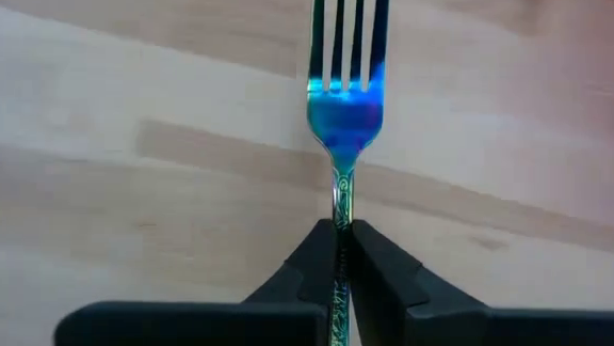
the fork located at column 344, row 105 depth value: 10.4 centimetres
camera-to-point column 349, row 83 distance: 10.5 centimetres
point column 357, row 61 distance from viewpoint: 10.3 centimetres
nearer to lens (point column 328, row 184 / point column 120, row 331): point column 120, row 331
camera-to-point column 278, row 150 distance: 14.3 centimetres
